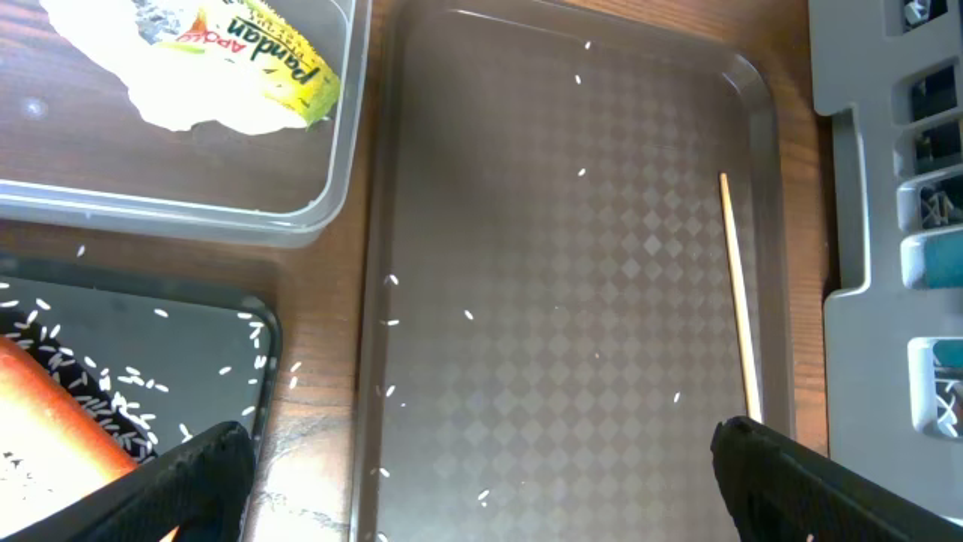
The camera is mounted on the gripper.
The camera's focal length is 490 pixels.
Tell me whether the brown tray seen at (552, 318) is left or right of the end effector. right
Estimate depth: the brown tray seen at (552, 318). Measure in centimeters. 31.5 cm
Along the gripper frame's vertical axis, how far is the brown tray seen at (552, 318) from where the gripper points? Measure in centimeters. 9.3 cm down
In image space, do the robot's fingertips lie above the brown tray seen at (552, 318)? no
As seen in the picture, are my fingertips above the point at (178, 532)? yes
